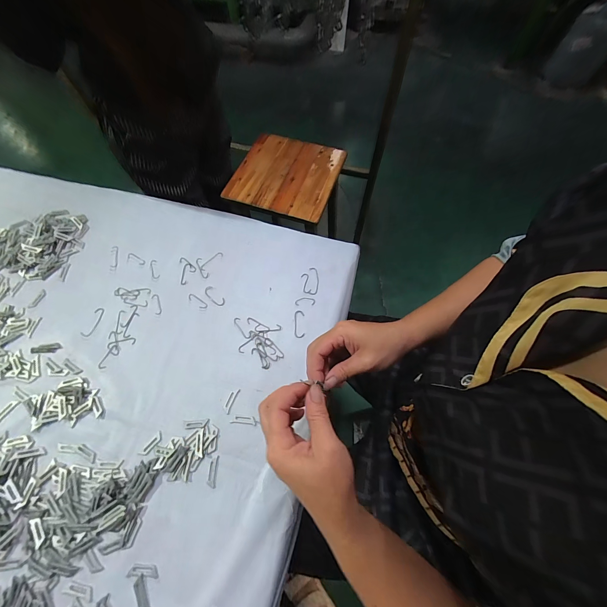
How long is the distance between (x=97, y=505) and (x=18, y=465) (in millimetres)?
123

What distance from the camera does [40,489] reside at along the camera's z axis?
353 millimetres

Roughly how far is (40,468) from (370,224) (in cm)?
152.5

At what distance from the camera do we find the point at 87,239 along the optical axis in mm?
522

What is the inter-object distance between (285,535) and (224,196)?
75.7 cm

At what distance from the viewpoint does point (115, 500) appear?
34.2 cm

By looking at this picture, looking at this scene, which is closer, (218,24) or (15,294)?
(15,294)

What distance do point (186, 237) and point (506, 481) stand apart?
21.10 inches

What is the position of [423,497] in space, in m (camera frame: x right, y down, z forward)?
(0.151, 0.244, 0.350)

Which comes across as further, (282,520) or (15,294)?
(15,294)

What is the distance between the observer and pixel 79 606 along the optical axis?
1.011 feet

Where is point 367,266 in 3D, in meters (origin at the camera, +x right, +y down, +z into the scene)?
(0.335, -0.190, 1.447)

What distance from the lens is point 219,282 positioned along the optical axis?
1.557 ft

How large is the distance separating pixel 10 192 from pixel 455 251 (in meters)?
1.845

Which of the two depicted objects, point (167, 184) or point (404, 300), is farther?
point (404, 300)

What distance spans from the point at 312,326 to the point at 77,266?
0.430m

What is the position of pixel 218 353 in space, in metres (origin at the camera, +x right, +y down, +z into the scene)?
(-0.130, 0.077, 0.426)

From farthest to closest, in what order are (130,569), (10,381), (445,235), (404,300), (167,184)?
(445,235) > (404,300) > (167,184) > (10,381) > (130,569)

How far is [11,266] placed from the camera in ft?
1.607

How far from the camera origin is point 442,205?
5.488ft

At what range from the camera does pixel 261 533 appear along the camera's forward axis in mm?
330

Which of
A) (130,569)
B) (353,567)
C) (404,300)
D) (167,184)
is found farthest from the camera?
(404,300)

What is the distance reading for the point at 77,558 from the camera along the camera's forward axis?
12.77 inches
